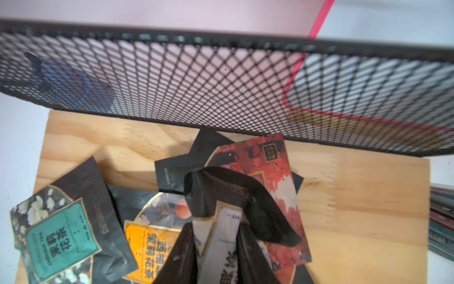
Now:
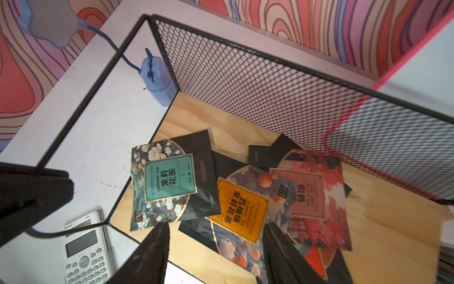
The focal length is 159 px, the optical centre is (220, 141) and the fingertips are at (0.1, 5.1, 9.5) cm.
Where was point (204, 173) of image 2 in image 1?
[103, 221]
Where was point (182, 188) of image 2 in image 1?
[81, 249]
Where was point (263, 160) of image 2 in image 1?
[177, 178]
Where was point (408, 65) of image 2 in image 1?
out of view
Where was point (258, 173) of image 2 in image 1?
[174, 200]
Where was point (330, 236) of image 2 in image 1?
[282, 252]
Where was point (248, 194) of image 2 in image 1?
[166, 234]
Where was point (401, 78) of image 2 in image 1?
out of view
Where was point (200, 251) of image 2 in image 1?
out of view
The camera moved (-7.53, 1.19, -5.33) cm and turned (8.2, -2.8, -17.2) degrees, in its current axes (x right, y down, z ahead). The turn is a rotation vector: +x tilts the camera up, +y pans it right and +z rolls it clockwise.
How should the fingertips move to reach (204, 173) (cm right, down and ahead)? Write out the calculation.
Same point in image 1: (103, 221)
Lens distortion: small
Without the rotation = (103, 221) rotated by (-8.2, 2.8, 17.2) degrees = (85, 208)
Disparity in x = 85 − 204 = -119 px
Pixels from centre = 85 − 220 = -135 px
Depth = (focal length × move right − pixels from centre × move ahead) ÷ disparity = (159 × (-7.53) − (-135) × (-5.33)) ÷ (-119) = (-1197.27 − 719.55) ÷ (-119) = -1916.82 ÷ (-119) = 16.1 cm
Right of the camera ≈ -1.6 cm
Down from the camera ≈ 3.0 cm
From the fingertips = (right, down, depth) − fingertips = (-1.6, 3.0, 16.1) − (0.1, 5.1, 9.5) = (-1.7, -2.1, 6.6) cm
Between the fingers? no
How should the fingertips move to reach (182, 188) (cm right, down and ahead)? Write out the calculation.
Same point in image 1: (81, 249)
Lens distortion: small
Without the rotation = (81, 249) rotated by (-8.2, 2.8, 17.2) degrees = (53, 230)
Disparity in x = 53 − 182 = -129 px
Pixels from centre = 53 − 220 = -167 px
Depth = (focal length × move right − pixels from centre × move ahead) ÷ disparity = (159 × (-7.53) − (-167) × (-5.33)) ÷ (-129) = (-1197.27 − 890.11) ÷ (-129) = -2087.38 ÷ (-129) = 16.2 cm
Right of the camera ≈ -3.9 cm
Down from the camera ≈ 4.4 cm
From the fingertips = (right, down, depth) − fingertips = (-3.9, 4.4, 16.2) − (0.1, 5.1, 9.5) = (-4.0, -0.7, 6.7) cm
Between the fingers? no
